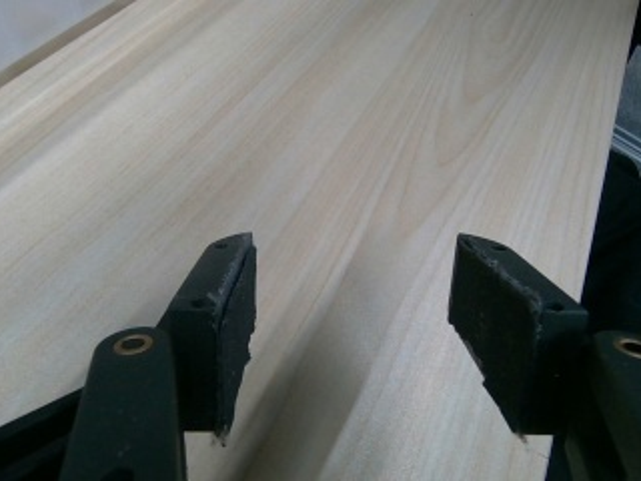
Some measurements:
Is the surface at (81, 123) less than 0.37 m from the camera? Answer in JSON.
Answer: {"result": true}
What is the direct line distance between the surface at (209, 181) and the surface at (293, 123) (metres)? Answer in JSON.
Answer: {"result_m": 0.042}
I'm trying to tell which is farther from the camera, the surface at (579, 267) or the surface at (253, 255). Answer in JSON.
Answer: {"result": "surface at (579, 267)"}
How much distance separates the camera from the surface at (385, 199) (metres)? Answer in JSON.
Answer: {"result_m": 0.163}
From the surface at (253, 255), how far is the surface at (207, 57) (metres)? Answer in JSON.
Answer: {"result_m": 0.113}
Is the surface at (207, 57) further back in the scene than the surface at (209, 181)? Answer in JSON.
Answer: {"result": true}
What's the distance to the surface at (293, 123) from the camera position (metres)? Answer in JSON.
Answer: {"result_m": 0.169}
What's the as-the-crow-flies distance from the surface at (385, 199) to the surface at (81, 123) (metres)? Answer in JSON.
Answer: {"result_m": 0.111}
